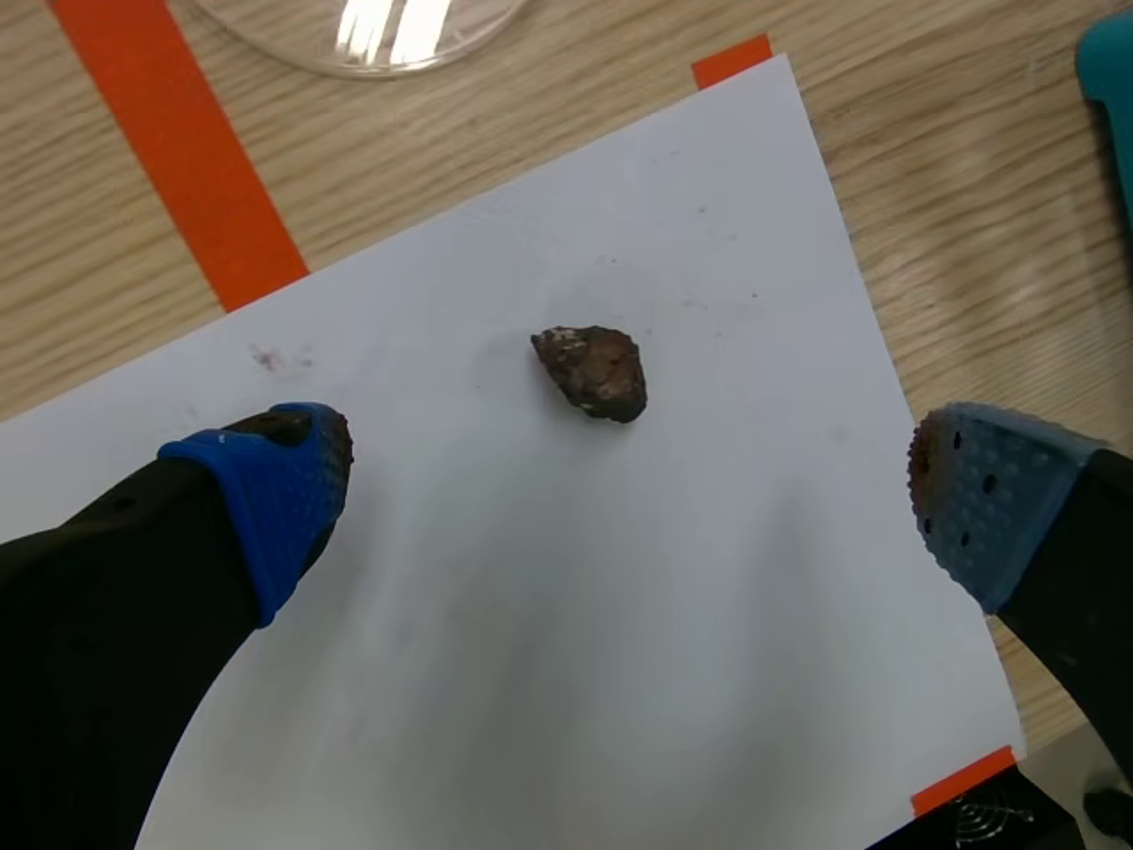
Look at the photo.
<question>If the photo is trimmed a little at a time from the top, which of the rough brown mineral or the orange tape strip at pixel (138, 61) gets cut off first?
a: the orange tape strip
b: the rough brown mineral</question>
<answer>a</answer>
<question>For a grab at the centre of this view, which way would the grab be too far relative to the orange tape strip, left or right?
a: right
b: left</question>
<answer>a</answer>
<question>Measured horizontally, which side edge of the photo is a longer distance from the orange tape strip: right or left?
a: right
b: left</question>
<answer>a</answer>
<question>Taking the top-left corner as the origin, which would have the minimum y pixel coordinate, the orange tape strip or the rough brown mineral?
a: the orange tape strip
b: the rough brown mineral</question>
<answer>a</answer>
